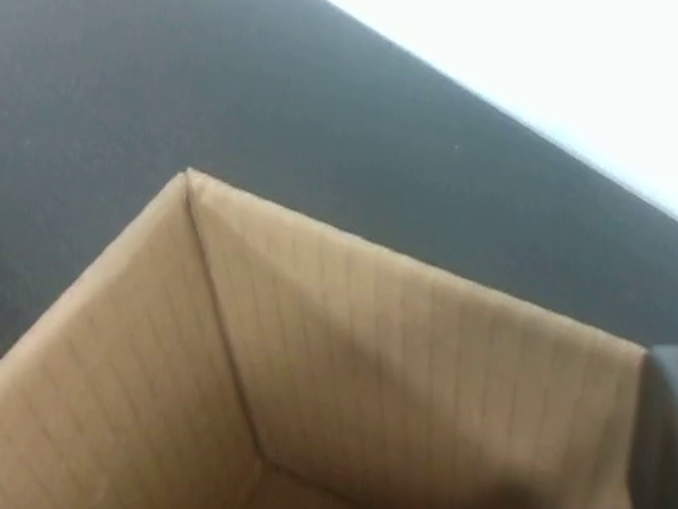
### Which is the far one, the spot at pixel (x=362, y=284) or the spot at pixel (x=259, y=181)?
the spot at pixel (x=259, y=181)

### please estimate depth for the spot at pixel (x=21, y=208)
(Unit: cm)
39.7 cm

### Could you work out the distance between the spot at pixel (x=242, y=359) and the spot at pixel (x=259, y=181) (cm)?
15.8 cm

